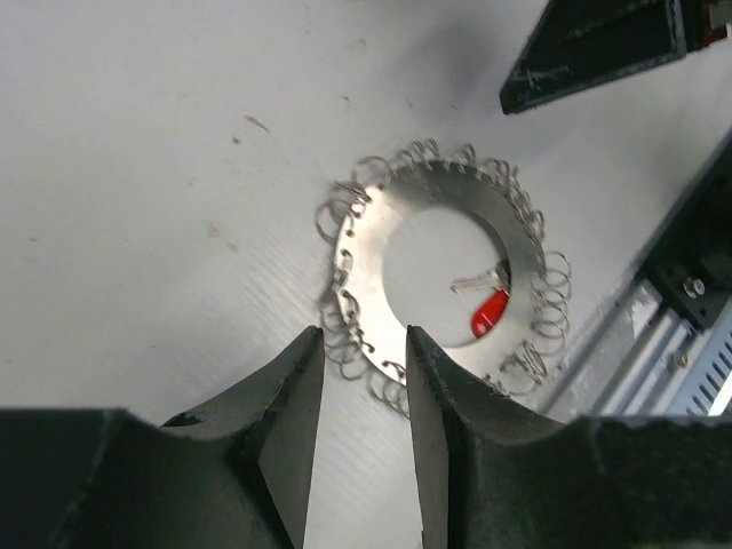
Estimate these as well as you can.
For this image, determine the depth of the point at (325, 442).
239 millimeters.
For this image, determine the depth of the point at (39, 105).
222 millimeters.
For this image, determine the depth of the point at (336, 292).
253 millimeters.
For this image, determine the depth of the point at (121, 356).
216 millimeters.
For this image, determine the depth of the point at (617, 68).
188 millimeters.
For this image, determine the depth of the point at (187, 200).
236 millimeters.
